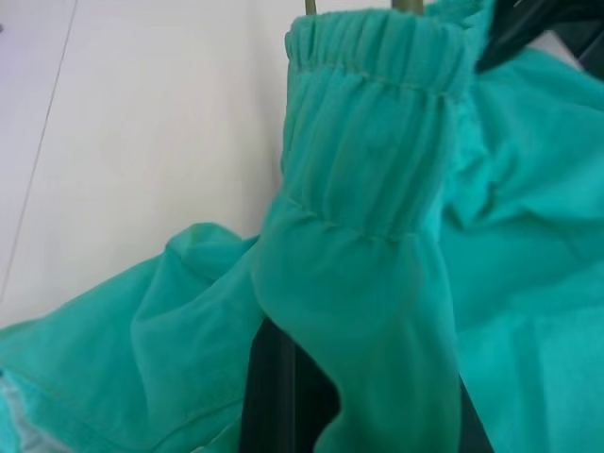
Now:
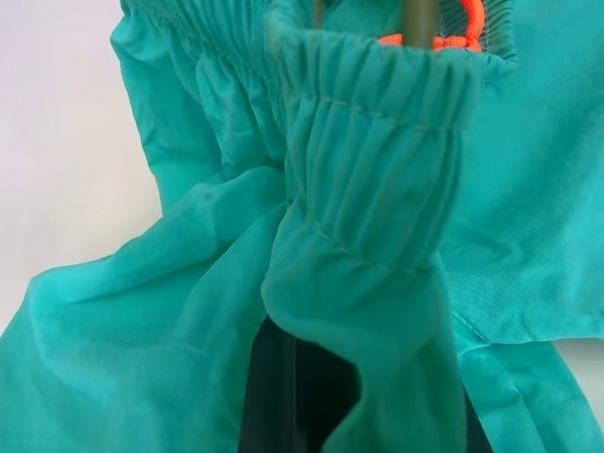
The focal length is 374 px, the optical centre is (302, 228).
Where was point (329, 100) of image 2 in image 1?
moved
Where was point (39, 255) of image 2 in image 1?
[139, 184]
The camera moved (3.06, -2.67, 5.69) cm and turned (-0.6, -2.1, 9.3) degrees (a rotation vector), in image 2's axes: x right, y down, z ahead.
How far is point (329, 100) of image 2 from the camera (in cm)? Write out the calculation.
In image 1: it moved, so can't triangulate
Depth by eye ~ 6.1 cm
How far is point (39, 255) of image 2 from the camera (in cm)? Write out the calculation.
In image 1: (139, 184)
Lens distortion: small
Without the rotation = (139, 184) rotated by (0.6, 2.1, -9.3) degrees = (150, 206)
Disparity in x = 150 - 39 = 111 px
Pixels from centre = 150 - 302 = -152 px
Depth = (focal length * move right - pixels from centre * move ahead) / disparity = (374 * 3.06 - (-152) * 5.69) / 111 = (1144.44 - (-864.88)) / 111 = 2009.32 / 111 = 18.1 cm
